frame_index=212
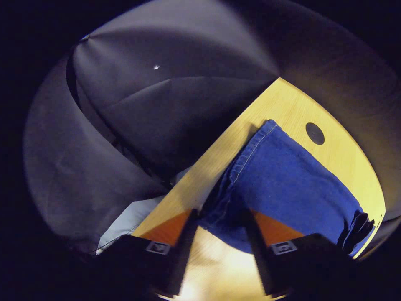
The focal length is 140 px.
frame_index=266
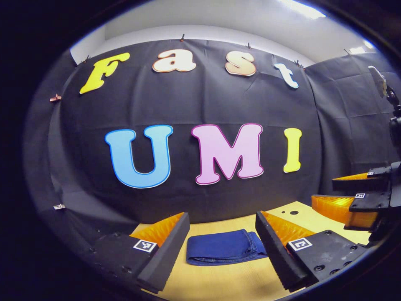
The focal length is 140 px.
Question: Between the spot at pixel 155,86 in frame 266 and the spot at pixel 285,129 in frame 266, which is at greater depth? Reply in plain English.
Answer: It's the spot at pixel 285,129 in frame 266.

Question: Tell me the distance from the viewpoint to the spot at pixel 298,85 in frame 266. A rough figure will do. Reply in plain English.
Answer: The depth is 0.50 m.

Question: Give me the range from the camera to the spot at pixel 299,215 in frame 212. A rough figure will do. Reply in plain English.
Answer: The spot at pixel 299,215 in frame 212 sits about 0.13 m away.

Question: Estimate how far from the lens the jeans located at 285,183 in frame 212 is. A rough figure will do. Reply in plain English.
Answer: The jeans located at 285,183 in frame 212 sits about 0.15 m away.

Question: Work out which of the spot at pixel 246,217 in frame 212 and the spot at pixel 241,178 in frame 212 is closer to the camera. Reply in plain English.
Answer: The closer one is the spot at pixel 246,217 in frame 212.

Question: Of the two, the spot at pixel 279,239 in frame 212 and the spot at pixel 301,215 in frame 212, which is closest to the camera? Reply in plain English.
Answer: The spot at pixel 279,239 in frame 212 is closer.

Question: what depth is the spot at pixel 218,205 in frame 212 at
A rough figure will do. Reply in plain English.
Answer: About 0.14 m from the camera.

